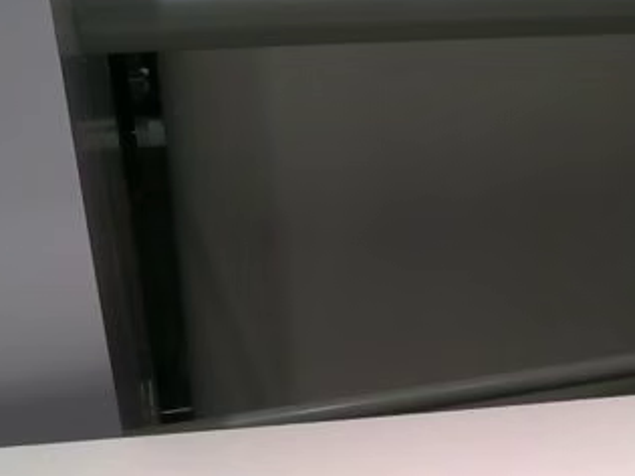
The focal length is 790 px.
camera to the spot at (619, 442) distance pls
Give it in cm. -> 40.3cm
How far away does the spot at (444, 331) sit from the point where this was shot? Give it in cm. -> 92.5cm
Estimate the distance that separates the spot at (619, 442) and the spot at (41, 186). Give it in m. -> 0.348m
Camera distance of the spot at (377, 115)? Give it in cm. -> 84.6cm
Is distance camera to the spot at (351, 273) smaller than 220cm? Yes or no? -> yes
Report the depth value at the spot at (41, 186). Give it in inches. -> 18.2in
